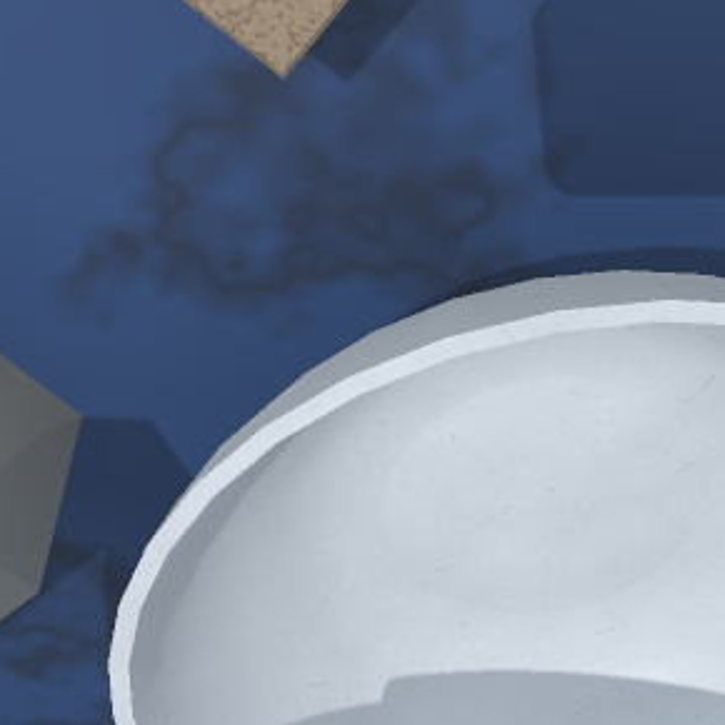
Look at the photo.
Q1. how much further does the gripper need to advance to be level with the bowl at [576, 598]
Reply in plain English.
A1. The bowl is 8.5 cm ahead.

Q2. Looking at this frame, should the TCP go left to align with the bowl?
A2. nope

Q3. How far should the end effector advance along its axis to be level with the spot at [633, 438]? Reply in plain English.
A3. 8.7 cm more.

